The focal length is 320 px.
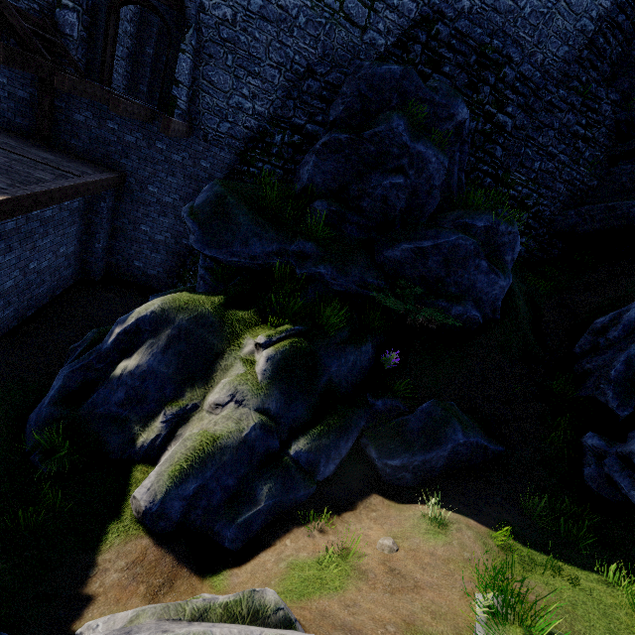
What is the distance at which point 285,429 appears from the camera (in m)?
6.38

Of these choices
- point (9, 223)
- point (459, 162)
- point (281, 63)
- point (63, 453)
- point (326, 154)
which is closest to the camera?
point (63, 453)

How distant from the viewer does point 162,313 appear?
21.2 feet

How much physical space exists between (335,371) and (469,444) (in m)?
3.59

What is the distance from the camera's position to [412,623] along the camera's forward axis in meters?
3.75

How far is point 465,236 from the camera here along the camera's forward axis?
29.5 ft

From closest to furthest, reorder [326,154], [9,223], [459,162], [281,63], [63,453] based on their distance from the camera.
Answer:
[63,453] < [9,223] < [326,154] < [281,63] < [459,162]

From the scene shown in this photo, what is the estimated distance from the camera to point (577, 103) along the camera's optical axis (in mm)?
12391

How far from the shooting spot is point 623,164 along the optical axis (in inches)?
520

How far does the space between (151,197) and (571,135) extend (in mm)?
16590

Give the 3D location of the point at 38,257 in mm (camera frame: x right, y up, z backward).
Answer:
(-7622, 1638, -8664)

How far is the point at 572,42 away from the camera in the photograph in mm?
11703

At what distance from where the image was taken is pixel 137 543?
5.02 metres

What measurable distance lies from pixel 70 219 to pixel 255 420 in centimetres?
898

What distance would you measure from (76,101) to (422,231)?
37.8 ft

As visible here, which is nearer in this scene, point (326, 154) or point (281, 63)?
point (326, 154)

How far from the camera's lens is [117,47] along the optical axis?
12.5 meters

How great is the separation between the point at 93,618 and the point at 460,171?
14.3 meters

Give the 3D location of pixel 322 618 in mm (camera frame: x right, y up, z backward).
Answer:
(65, -3590, -3785)

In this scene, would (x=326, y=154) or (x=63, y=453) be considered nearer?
(x=63, y=453)

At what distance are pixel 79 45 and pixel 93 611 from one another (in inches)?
557

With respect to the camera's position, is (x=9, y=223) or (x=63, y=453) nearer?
(x=63, y=453)

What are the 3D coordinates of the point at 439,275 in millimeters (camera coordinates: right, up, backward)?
(3505, 1216, -9156)
